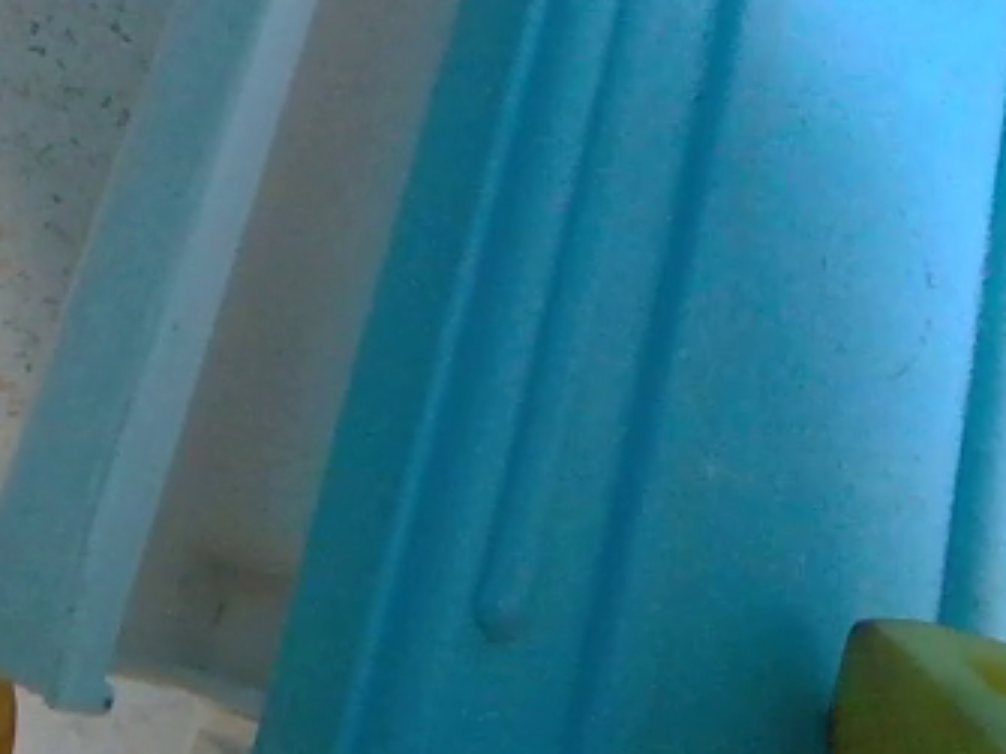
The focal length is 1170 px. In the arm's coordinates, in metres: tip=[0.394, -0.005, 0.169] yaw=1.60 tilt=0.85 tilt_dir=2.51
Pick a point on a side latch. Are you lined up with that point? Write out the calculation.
Side latch: at (208, 196)
Going straight down, the gripper lands at: (418, 680)
Offset right in the image ~ -0.023 m
Offset up in the image ~ 0.036 m
Image right, in the arm's axes = (cos(yaw), sin(yaw)) = (cos(1.60), sin(1.60)) = (-0.029, 1.000)
Image up, in the arm's axes = (-sin(yaw), cos(yaw)) = (-1.000, -0.029)
Move = offset right * image right + offset up * image up = -0.023 * (-0.029, 1.000) + 0.036 * (-1.000, -0.029) = (-0.035, -0.024) m
Target = tip + move = (0.394, -0.005) + (-0.035, -0.024) = (0.359, -0.029) m
Distance to move = sqrt((-0.035)**2 + (-0.024)**2) = 0.042 m
Lined up (within 0.02 m)? 0.042 >= 0.02, so no
